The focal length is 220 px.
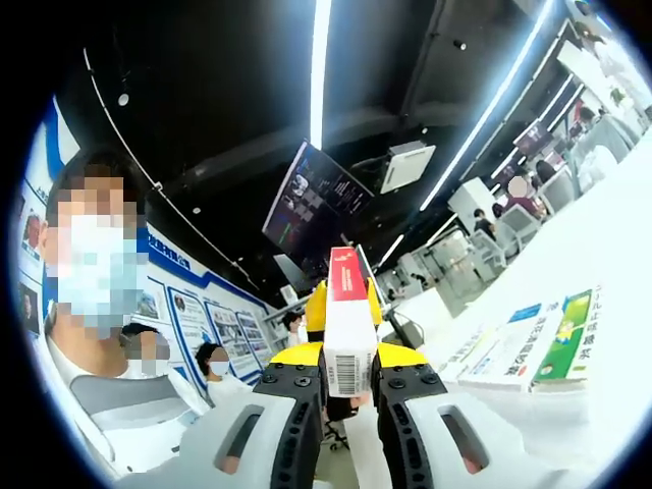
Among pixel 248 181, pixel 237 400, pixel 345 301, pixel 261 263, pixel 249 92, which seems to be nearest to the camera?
pixel 237 400

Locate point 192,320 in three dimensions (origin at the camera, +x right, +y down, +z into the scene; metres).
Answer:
(-1.722, 0.801, 1.848)

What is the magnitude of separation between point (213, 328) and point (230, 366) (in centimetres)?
52.8

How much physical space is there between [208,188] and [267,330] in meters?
3.41

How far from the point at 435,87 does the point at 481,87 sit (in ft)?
3.77

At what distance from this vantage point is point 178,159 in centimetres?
166.9

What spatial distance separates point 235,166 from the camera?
86.00 inches

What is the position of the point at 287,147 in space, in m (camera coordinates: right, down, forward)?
(-0.707, -1.209, 2.314)

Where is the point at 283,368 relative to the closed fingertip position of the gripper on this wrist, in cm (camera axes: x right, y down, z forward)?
(-3.7, -0.6, -5.1)

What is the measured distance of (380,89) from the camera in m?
2.06

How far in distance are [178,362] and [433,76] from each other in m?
4.31

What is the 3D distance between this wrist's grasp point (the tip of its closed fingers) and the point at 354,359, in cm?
4.0

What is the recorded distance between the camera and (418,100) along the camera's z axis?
239.0 cm

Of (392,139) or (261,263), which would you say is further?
(261,263)

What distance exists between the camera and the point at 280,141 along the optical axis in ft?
7.20

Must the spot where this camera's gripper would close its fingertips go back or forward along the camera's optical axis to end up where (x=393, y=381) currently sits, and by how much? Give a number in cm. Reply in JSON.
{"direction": "back", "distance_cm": 5.9}

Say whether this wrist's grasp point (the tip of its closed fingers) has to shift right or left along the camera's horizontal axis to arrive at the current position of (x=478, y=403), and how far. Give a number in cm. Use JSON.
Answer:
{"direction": "right", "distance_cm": 3.1}

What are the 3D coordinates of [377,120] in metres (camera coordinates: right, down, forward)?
(0.404, -1.697, 2.497)

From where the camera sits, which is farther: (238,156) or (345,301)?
(238,156)

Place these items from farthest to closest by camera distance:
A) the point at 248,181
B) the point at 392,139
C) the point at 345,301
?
the point at 392,139
the point at 248,181
the point at 345,301

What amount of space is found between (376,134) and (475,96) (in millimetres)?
2087

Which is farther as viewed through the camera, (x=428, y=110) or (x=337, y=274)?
(x=428, y=110)

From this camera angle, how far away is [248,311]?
152.54 inches

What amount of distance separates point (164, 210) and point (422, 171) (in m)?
4.30

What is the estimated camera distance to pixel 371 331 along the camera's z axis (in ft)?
0.32

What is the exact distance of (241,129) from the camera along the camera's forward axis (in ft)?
6.02

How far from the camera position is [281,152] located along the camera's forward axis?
2333mm
